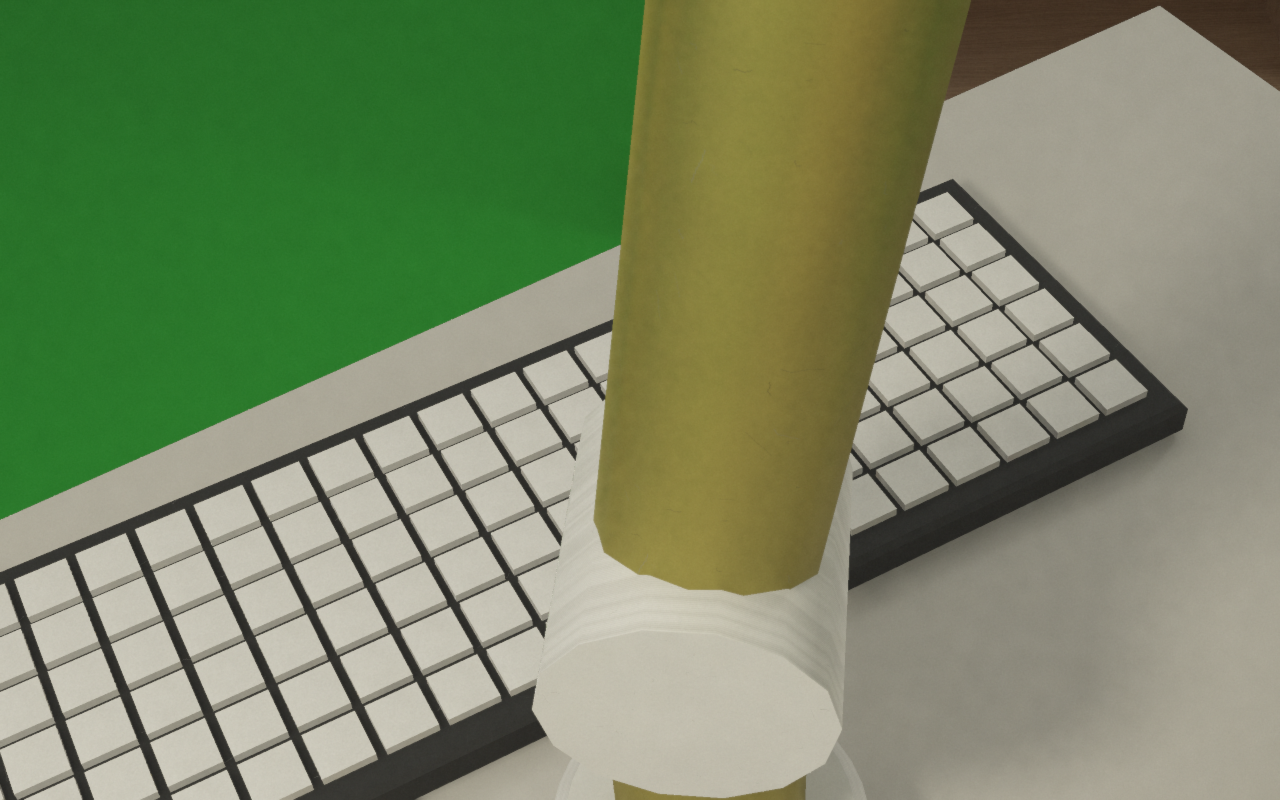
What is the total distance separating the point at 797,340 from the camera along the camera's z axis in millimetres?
288

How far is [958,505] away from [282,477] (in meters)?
0.211

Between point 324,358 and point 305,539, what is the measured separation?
3.811 feet

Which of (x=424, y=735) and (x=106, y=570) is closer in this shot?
(x=424, y=735)

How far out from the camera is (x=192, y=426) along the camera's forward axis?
1.634 meters

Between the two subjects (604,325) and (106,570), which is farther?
(604,325)

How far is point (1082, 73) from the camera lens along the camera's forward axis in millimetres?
701

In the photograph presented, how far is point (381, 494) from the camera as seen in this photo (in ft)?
1.813

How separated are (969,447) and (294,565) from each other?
0.211 meters

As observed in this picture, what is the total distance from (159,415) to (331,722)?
1204mm

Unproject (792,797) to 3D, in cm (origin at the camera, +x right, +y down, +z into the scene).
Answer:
(3.6, 9.4, 42.1)

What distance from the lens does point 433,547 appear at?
0.538m

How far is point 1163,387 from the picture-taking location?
0.570m

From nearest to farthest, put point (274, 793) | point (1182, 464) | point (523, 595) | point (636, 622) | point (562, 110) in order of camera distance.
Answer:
point (636, 622), point (274, 793), point (523, 595), point (1182, 464), point (562, 110)

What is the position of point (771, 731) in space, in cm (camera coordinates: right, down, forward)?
(2.6, 6.7, 35.7)

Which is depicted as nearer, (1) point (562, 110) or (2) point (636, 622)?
(2) point (636, 622)

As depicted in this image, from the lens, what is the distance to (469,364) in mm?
611

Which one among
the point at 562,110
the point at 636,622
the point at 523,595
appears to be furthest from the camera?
the point at 562,110

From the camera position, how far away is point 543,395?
57.7 centimetres

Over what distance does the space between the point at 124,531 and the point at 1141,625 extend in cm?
31.1

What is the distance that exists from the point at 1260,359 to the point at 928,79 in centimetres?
37.8

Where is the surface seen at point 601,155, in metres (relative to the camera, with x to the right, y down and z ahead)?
(-0.040, -0.256, 1.862)

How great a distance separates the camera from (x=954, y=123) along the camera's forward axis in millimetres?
684
